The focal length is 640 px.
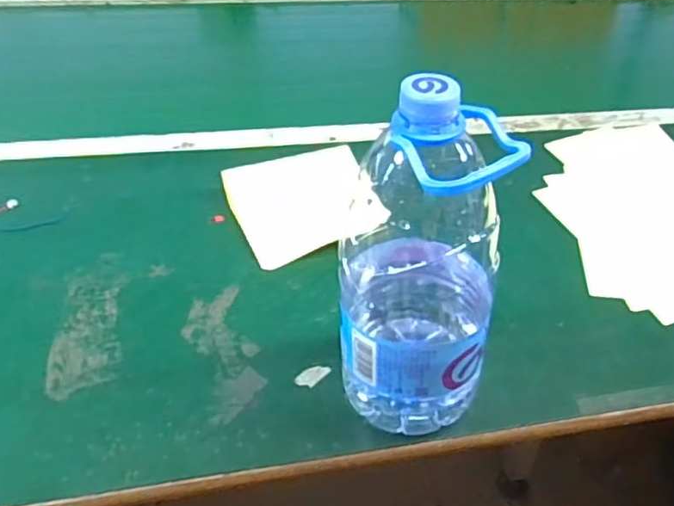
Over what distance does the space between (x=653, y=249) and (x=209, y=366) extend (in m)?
0.616

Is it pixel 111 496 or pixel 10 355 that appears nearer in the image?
pixel 111 496

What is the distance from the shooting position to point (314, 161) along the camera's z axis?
644 mm

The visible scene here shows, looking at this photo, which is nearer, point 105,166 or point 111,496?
point 111,496

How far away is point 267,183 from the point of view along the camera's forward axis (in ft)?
2.113

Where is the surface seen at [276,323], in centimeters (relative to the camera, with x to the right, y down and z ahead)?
(-4.8, 5.9, 54.6)

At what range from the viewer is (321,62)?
1387 millimetres

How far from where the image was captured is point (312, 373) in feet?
1.653

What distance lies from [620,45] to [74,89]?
1.135 m

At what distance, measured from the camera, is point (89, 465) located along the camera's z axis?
460 mm

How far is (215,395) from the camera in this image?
19.52 inches

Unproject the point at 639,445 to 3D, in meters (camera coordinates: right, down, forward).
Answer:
(0.571, 0.365, 1.142)

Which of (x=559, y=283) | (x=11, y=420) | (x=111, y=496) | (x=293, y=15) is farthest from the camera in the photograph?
(x=293, y=15)

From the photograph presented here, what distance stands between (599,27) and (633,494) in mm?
936

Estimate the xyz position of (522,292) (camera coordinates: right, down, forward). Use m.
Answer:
(0.169, 0.036, 0.563)

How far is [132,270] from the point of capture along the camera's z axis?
1.965ft

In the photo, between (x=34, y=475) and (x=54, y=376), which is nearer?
(x=34, y=475)

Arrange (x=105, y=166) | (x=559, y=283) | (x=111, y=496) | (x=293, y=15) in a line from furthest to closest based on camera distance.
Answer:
(x=293, y=15) → (x=105, y=166) → (x=559, y=283) → (x=111, y=496)

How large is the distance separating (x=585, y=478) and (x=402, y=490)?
0.368 metres

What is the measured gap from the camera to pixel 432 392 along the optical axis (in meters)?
0.421

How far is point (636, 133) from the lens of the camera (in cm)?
77.8

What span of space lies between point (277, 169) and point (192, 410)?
0.850ft

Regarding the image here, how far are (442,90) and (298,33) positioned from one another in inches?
43.11
